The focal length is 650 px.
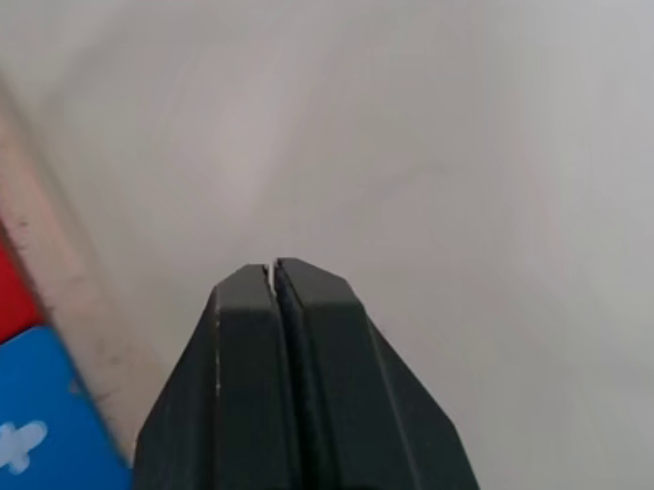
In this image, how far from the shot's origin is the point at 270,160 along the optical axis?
0.136 m

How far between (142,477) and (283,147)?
8.6 centimetres

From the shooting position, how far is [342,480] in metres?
0.058

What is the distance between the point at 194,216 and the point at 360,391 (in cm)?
6.8

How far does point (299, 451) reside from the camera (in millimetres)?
62

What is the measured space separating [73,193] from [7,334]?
0.116 feet

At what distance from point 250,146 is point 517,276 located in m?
0.060

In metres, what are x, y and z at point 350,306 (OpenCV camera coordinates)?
(0.003, 0.007, 0.079)

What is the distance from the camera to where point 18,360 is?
0.314ft

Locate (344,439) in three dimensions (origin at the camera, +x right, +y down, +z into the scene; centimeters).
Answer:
(0.1, 1.8, 6.1)

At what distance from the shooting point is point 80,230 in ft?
0.389

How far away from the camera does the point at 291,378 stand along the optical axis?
69 millimetres

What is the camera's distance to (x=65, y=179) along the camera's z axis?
0.408ft

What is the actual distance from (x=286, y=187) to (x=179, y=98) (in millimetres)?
32

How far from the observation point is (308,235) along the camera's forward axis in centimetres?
13.0

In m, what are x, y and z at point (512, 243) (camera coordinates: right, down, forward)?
(0.037, 0.000, 0.138)

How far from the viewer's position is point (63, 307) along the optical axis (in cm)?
10.6
